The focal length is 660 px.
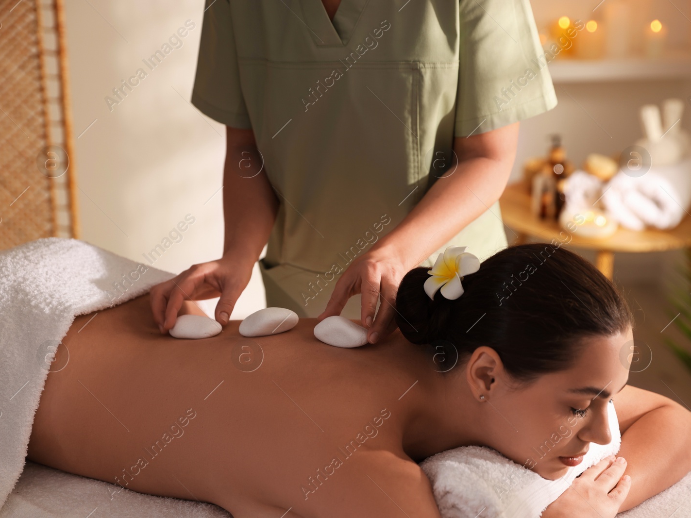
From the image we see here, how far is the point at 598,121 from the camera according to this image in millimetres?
2959

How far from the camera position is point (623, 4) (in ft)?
8.77

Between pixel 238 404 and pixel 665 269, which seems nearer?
pixel 238 404

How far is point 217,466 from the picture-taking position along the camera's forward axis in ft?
2.90

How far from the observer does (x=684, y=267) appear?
9.36 ft

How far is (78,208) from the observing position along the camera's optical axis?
102 inches

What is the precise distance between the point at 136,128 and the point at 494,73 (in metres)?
1.78

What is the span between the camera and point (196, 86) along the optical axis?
54.1 inches

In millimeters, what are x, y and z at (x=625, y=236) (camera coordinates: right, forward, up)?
(946, 2217, 77)

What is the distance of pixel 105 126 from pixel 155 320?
5.38 feet

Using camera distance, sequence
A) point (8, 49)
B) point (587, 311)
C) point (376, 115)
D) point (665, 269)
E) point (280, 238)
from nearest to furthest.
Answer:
point (587, 311)
point (376, 115)
point (280, 238)
point (8, 49)
point (665, 269)

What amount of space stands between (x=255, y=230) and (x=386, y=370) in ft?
1.52

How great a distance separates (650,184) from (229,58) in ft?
5.25

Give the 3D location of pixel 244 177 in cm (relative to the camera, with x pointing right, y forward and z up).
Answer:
(-21, 136, 17)

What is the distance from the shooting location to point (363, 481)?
78 cm

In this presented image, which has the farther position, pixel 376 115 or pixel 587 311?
pixel 376 115

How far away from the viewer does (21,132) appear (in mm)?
2314

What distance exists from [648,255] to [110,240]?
2487 millimetres

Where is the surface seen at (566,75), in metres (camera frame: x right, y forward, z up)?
(0.90, 2.68, 0.75)

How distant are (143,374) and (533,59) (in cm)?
85

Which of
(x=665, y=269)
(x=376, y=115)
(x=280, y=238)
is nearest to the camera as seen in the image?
(x=376, y=115)

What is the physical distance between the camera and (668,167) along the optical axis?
7.60ft

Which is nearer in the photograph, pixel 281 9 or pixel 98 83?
pixel 281 9
